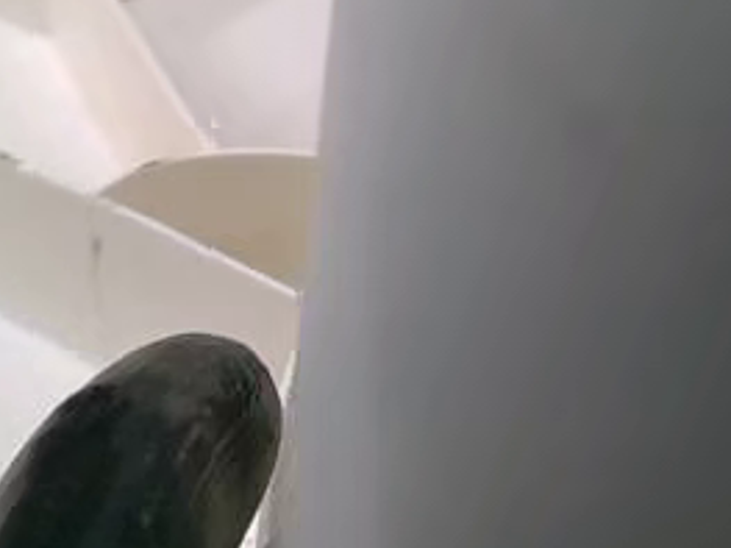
(1) Which is further into the scene, pixel (690,87) or pixel (132,460)?
Solution: pixel (132,460)
(2) In this picture, how far from the camera is pixel (65,510)?
Solution: 6.4 centimeters
(3) Report the point-to-point distance between pixel (132,460) and pixel (65,510).
Solution: 0.6 centimeters
(4) what depth is pixel (226,421) at
Solution: 7.8 centimeters
(5) how far away is pixel (248,465) from the camera in this shot
Solution: 8.0 centimeters
(6) Please tell me the depth of pixel (237,529) as seen from the camera.
Solution: 7.7 centimeters
(7) In this picture, how far from the camera is pixel (685,107)?
Solution: 4.4 centimeters
(8) how far apart pixel (248,465) and pixel (237,529)
Solution: 0.5 centimeters
